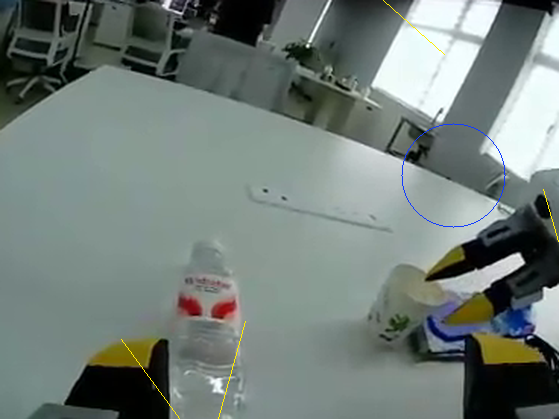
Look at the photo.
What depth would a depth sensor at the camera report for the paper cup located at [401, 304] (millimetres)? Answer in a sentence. The range from the camera to the paper cup located at [401, 304] is 294 millimetres.
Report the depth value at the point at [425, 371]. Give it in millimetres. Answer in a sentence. The distance from the camera to the point at [425, 371] is 309 millimetres.
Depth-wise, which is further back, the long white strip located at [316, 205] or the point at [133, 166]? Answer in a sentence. Checking the long white strip located at [316, 205] against the point at [133, 166], the farther from the camera turns out to be the long white strip located at [316, 205].
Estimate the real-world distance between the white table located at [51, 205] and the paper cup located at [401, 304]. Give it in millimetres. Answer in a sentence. The actual distance between the white table located at [51, 205] and the paper cup located at [401, 304] is close to 403 millimetres.
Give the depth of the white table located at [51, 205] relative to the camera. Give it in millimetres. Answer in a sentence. The camera is separated from the white table located at [51, 205] by 305 millimetres.
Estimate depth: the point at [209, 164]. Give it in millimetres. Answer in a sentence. The point at [209, 164] has a depth from the camera of 550 millimetres.
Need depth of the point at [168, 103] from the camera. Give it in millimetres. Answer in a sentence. Relative to the camera, the point at [168, 103] sits at a depth of 734 millimetres.
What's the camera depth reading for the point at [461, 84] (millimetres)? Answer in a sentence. The depth of the point at [461, 84] is 2855 millimetres.
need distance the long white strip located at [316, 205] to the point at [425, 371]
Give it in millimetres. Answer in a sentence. Measured point to point, the long white strip located at [316, 205] and the point at [425, 371] are 344 millimetres apart.
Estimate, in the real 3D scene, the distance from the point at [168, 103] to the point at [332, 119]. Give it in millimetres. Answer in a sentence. A straight line from the point at [168, 103] to the point at [332, 119] would be 3239 millimetres long.
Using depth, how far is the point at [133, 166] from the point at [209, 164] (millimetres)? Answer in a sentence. A straight line from the point at [133, 166] to the point at [209, 164] would be 146 millimetres long.
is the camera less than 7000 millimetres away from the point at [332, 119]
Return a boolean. True
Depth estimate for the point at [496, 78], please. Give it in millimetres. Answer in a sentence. The z-distance from the camera to the point at [496, 78] is 2407 millimetres.
